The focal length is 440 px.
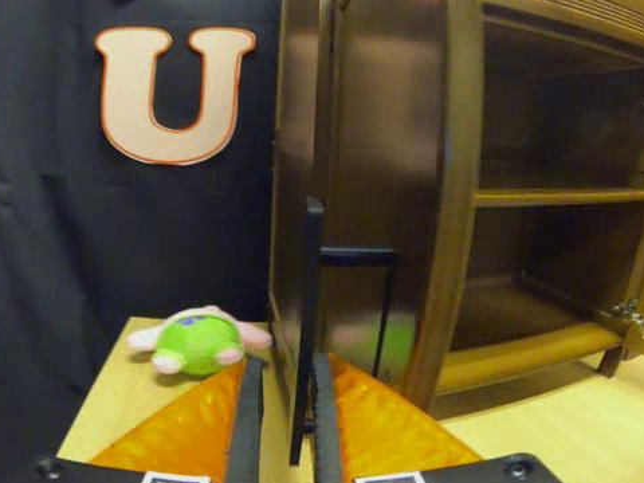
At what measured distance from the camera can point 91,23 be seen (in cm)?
69.5

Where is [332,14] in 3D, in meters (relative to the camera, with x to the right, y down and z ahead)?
(0.013, -0.238, 0.347)

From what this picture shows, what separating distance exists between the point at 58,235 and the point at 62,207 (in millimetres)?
75

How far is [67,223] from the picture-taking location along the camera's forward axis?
850 millimetres

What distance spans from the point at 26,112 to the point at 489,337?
1015 mm

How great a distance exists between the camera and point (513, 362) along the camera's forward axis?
0.580 m

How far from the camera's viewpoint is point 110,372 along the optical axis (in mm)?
621

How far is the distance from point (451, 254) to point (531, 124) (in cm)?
79.1

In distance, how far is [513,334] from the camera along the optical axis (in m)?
0.668

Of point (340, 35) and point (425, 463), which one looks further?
point (340, 35)

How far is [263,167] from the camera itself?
0.847 metres

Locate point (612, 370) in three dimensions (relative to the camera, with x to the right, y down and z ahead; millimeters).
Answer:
(527, 296, 623)

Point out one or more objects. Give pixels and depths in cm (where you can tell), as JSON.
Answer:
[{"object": "wooden floor", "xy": [608, 442]}, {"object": "green plush toy", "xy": [199, 341], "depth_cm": 62.8}]

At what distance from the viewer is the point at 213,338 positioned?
632 millimetres

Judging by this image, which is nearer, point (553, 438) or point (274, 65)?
point (553, 438)

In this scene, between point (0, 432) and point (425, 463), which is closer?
point (425, 463)

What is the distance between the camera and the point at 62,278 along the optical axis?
0.874 m

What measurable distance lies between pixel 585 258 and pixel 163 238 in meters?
0.871
